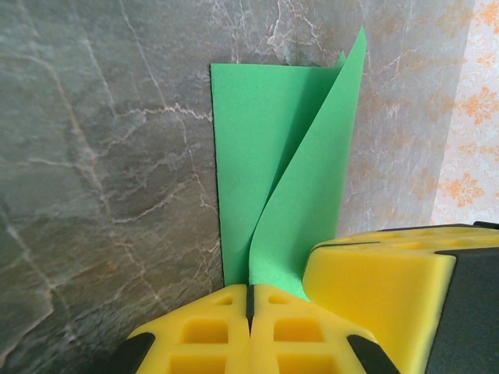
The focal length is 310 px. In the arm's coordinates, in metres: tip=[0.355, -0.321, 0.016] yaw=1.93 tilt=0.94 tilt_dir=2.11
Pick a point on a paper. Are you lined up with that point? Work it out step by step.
Paper: at (283, 118)
Spot straight below the gripper: (235, 294)
Error right in the image ≈ 0.020 m
Error up in the image ≈ 0.053 m
Image right, in the arm's axes = (cos(yaw), sin(yaw)) = (cos(1.93), sin(1.93)) = (-0.352, 0.936)
Image up, in the arm's axes = (-sin(yaw), cos(yaw)) = (-0.936, -0.352)
Move = error right × image right + error up × image up = 0.020 × (-0.352, 0.936) + 0.053 × (-0.936, -0.352) = (-0.057, 0.000) m
Target = tip + move = (0.355, -0.321) + (-0.057, 0.000) = (0.298, -0.321) m
Length of the move = √((-0.057)² + 0.000²) = 0.057 m
Lined up (within 0.02 m)? 0.057 ≥ 0.02, so no
